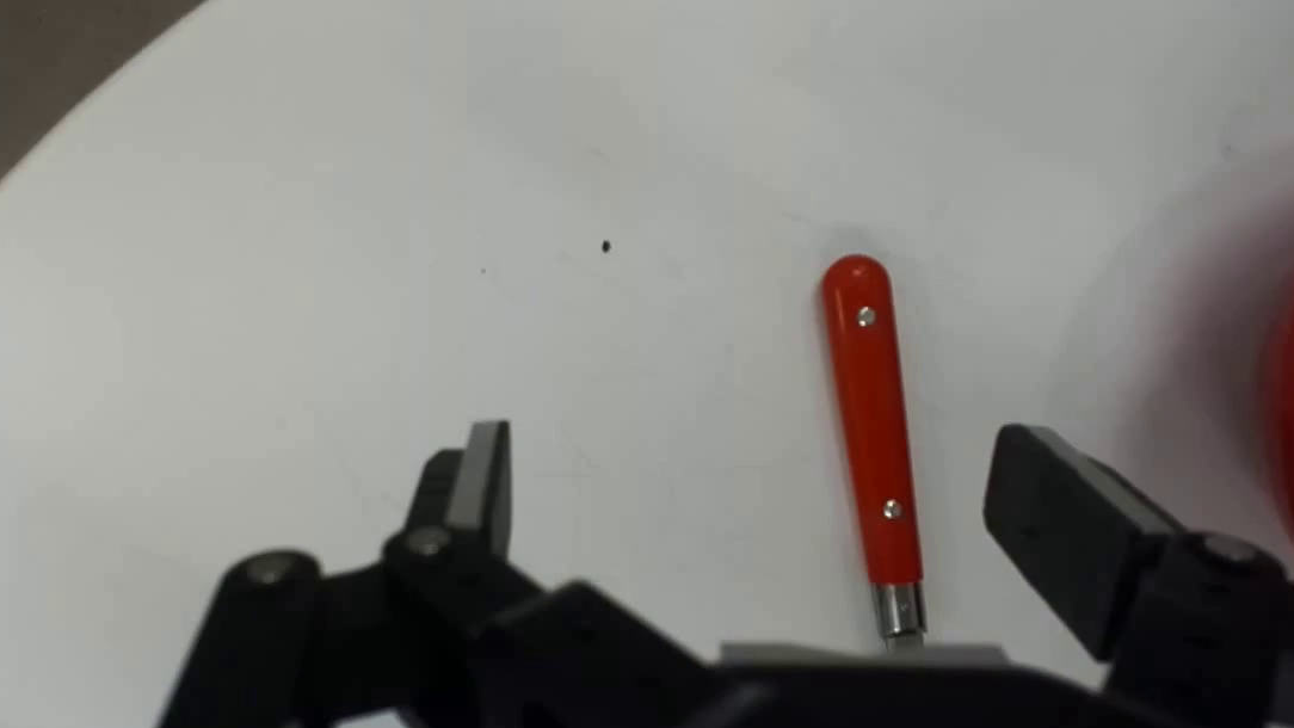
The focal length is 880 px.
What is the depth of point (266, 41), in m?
0.257
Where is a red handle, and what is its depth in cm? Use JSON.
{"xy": [874, 418], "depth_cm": 23.1}
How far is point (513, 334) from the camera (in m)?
0.250
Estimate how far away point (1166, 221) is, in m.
0.234
